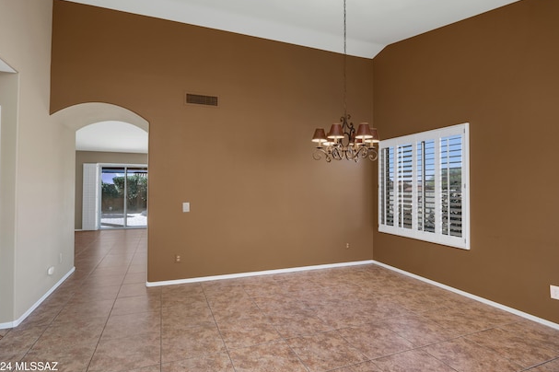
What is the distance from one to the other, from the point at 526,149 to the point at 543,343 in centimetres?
201

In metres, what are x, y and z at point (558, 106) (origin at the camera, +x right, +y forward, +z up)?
(2.90, 3.12, 0.83)

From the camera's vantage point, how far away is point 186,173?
4.39 metres

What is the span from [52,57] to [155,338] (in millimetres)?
3765

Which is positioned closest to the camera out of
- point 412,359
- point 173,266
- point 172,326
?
point 412,359

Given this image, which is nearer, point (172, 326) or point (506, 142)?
point (172, 326)

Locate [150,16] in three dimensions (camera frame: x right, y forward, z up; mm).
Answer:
(-1875, 4236, 2467)

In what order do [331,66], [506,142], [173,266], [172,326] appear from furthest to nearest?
[331,66]
[173,266]
[506,142]
[172,326]

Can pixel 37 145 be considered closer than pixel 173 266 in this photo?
Yes

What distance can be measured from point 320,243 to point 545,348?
3.07 m

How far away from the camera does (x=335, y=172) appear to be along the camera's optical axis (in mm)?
5368

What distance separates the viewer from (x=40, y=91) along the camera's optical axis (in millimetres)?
3491

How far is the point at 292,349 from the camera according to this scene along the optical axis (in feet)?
8.64

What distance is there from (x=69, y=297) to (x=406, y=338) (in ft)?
13.3

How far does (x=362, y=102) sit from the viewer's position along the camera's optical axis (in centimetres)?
561

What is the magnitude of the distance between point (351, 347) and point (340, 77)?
14.6 feet

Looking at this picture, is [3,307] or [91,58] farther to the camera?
[91,58]

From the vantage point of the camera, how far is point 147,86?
166 inches

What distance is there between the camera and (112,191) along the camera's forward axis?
10.6 metres

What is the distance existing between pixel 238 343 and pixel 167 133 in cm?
303

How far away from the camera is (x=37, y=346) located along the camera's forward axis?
2.60 m

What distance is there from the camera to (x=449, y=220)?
4.16 m

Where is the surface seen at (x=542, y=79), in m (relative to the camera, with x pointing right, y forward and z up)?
(2.86, 3.26, 1.16)
